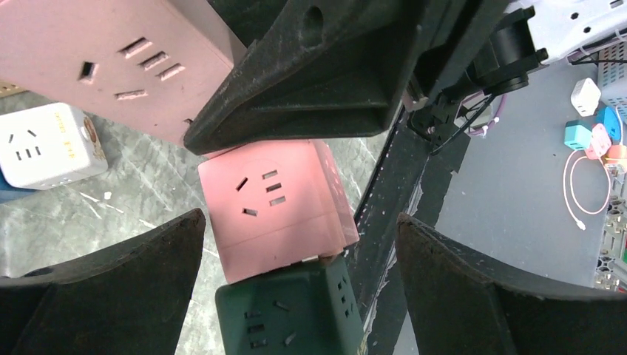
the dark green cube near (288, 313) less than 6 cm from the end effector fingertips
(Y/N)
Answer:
Y.
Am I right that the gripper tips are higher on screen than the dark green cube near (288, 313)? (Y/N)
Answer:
Y.
